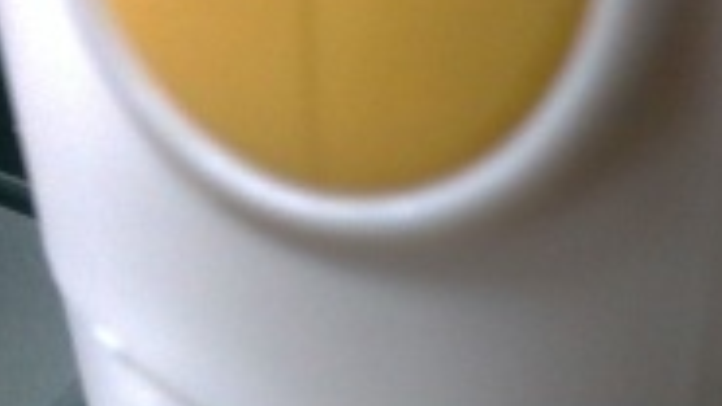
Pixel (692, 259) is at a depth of 43 mm.
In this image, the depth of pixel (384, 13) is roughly 44 mm.
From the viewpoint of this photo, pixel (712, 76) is 39 mm away.
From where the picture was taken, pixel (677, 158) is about 41 mm away.
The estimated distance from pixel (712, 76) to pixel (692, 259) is 9 mm.
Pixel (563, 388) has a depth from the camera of 47 mm.
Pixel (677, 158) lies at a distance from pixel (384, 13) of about 16 mm.
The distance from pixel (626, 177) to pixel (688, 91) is 5 mm.
